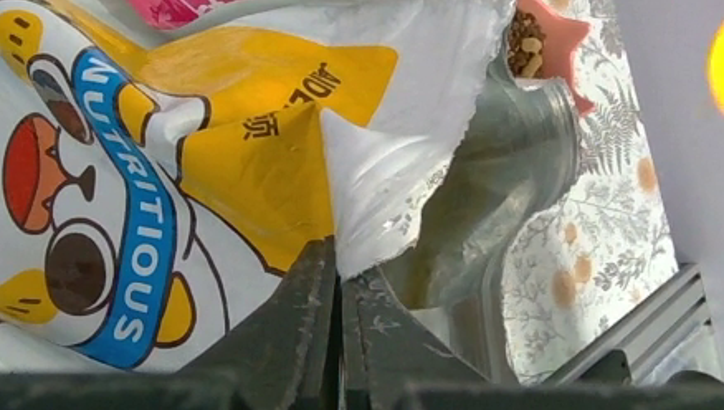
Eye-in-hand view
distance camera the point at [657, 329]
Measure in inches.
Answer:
Roughly 31.4 in
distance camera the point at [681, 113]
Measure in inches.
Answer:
Roughly 32.6 in
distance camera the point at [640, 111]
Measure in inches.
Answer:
Roughly 32.5 in
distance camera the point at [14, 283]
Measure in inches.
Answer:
Roughly 7.0 in
